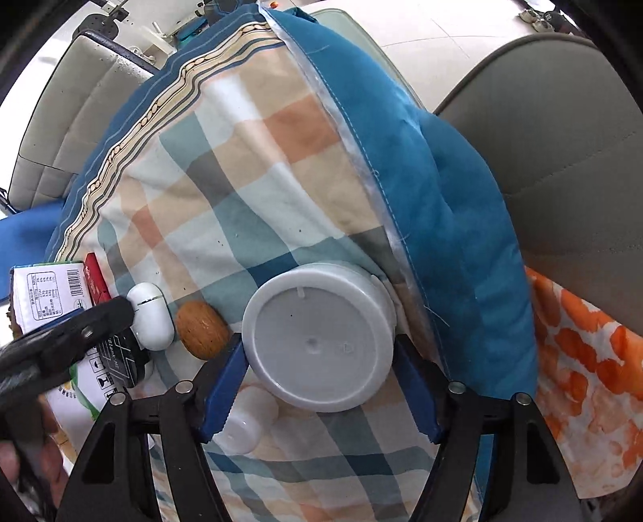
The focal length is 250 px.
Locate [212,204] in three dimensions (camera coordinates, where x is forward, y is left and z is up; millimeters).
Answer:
(131, 62, 40)

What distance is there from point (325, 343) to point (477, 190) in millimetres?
114

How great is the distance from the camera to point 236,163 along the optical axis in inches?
4.33

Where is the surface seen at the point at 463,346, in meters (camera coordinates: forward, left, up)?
(0.099, -0.068, -0.034)

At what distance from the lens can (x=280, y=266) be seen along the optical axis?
131mm

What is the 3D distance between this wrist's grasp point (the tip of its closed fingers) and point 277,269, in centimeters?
4.5

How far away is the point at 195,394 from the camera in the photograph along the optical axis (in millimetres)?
70

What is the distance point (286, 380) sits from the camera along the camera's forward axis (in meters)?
0.103

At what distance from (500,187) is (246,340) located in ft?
0.633

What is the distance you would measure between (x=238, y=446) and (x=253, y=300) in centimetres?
9.3

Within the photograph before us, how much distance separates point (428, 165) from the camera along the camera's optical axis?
0.091 metres

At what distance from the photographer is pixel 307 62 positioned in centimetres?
9.1

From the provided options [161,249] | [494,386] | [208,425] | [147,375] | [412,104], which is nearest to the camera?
[208,425]

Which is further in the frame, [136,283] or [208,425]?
[136,283]

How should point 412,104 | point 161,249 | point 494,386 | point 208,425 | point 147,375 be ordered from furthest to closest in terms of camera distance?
point 147,375 > point 161,249 > point 494,386 > point 412,104 > point 208,425

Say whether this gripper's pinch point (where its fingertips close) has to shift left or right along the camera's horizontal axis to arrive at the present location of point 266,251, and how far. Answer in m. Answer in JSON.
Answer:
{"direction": "left", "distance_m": 0.030}

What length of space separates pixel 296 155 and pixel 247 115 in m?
0.035

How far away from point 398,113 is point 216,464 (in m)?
0.307

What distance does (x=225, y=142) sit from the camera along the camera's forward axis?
0.108 meters

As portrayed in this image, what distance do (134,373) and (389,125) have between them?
0.844ft

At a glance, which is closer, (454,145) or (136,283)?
(454,145)

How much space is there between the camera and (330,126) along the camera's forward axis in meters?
0.099

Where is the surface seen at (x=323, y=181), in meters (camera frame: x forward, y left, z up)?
(0.110, -0.002, 0.043)

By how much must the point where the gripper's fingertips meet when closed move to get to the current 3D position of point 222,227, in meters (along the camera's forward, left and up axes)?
(0.004, 0.057, 0.063)

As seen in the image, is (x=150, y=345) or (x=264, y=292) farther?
(x=150, y=345)

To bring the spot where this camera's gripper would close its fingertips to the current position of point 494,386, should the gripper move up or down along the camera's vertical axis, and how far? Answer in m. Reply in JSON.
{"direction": "down", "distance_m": 0.039}

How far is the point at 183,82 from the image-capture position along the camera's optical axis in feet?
0.353
